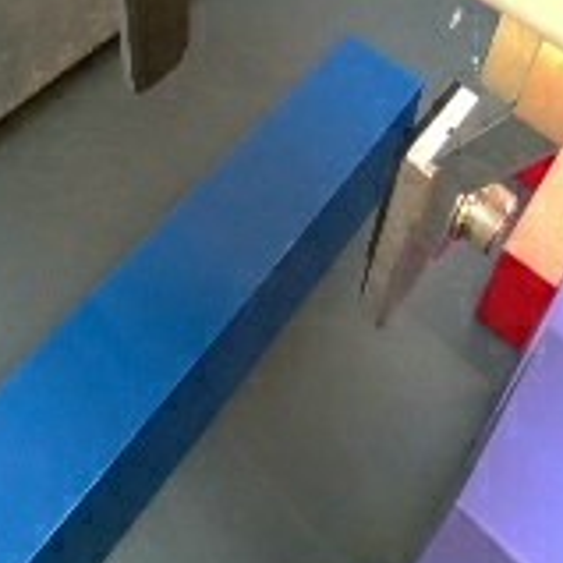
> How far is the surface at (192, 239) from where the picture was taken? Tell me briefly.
Estimated at 177 mm.
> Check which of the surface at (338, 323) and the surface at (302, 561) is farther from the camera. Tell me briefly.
I think the surface at (338, 323).
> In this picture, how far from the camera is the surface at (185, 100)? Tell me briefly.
The camera is 263 mm from the surface at (185, 100).
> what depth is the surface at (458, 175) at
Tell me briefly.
Around 114 mm.
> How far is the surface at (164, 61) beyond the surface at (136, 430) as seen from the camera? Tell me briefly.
It's 28 mm farther away.
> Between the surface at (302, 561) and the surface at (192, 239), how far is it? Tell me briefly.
Roughly 82 mm.
